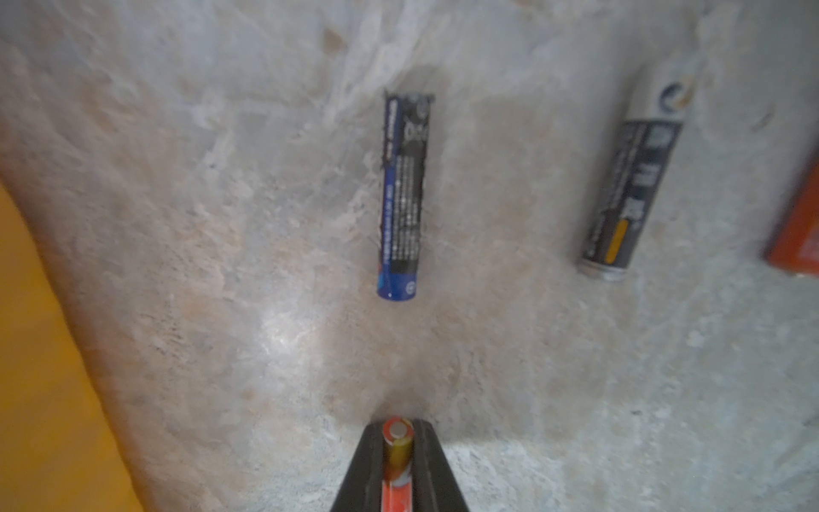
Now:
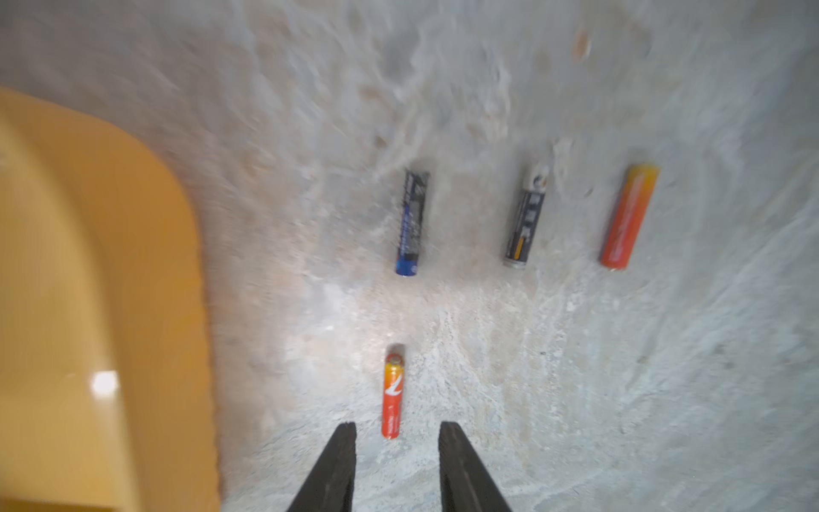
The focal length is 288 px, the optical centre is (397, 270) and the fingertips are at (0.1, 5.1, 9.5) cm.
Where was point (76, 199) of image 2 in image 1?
out of view
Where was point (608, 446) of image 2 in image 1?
out of view
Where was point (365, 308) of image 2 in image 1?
[335, 349]
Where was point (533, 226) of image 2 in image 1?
[650, 197]
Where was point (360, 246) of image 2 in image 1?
[316, 247]
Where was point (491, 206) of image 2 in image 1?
[557, 161]
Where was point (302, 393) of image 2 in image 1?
[253, 469]
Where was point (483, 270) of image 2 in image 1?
[537, 282]
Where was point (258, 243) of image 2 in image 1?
[143, 250]
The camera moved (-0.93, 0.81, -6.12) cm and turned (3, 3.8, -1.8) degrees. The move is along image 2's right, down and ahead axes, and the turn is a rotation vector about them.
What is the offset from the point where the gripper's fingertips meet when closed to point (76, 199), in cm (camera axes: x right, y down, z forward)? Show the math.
Same point in image 1: out of view, so can't triangulate
Depth ≈ 8.0 cm
Right of the camera = (x - centre x) × depth / focal length = (76 - 397) × 8.0 / 288 = -8.9 cm
Down from the camera = (y - centre y) × depth / focal length = (199 - 270) × 8.0 / 288 = -2.0 cm
Offset = (right, down, depth) - fingertips = (-8.9, -2.0, 8.0) - (0.1, 5.1, 9.5) = (-9.0, -7.1, -1.5) cm
If I closed now, would that point be between the fingertips? no
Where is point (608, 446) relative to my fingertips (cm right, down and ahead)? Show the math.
Same point in image 1: out of view, so can't triangulate
Depth ≈ 17.7 cm
Right of the camera ≈ 13.1 cm
Down from the camera ≈ 10.1 cm
Offset = (right, down, depth) - fingertips = (13.1, 10.1, 17.7) - (0.1, 5.1, 9.5) = (13.0, 5.0, 8.2) cm
If I closed now, would that point be between the fingertips? no
